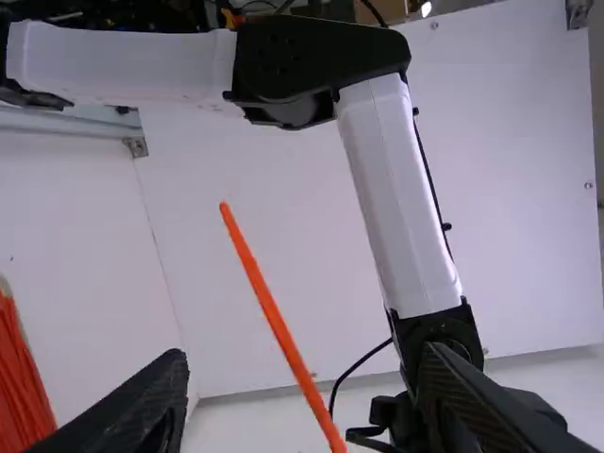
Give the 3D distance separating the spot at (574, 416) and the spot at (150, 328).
Approximately 0.853m.

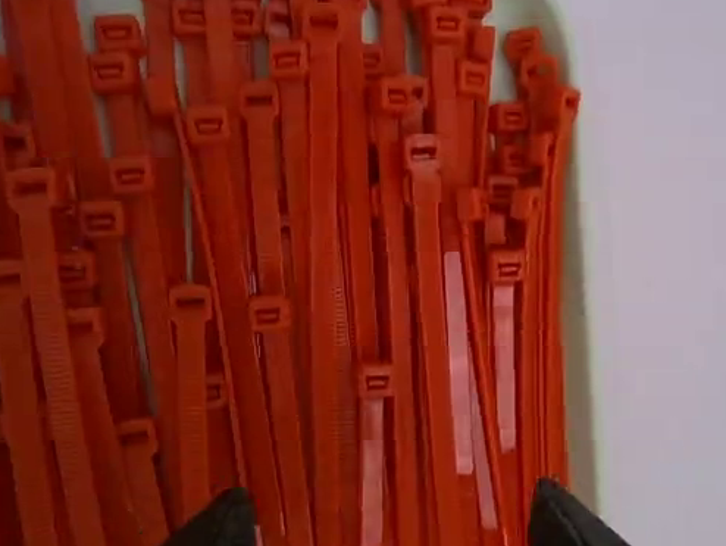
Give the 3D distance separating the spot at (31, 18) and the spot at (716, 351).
Approximately 0.211m.

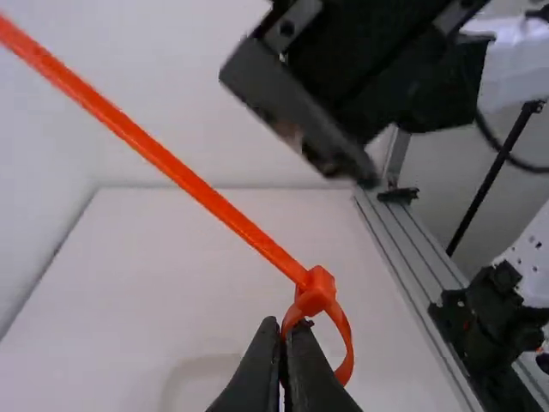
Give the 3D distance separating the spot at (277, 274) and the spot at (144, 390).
Approximately 0.300m.

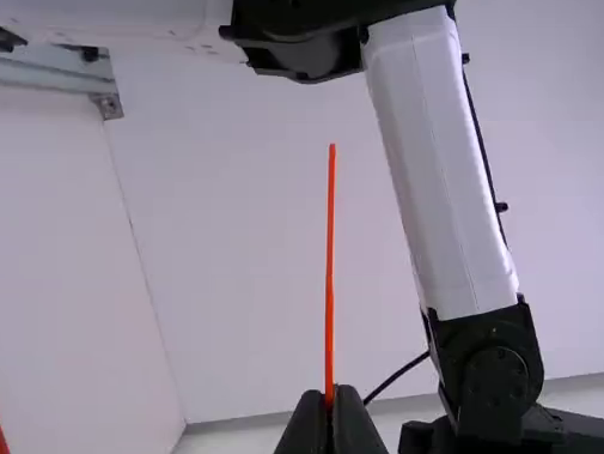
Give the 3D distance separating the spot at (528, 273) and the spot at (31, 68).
Approximately 0.832m.

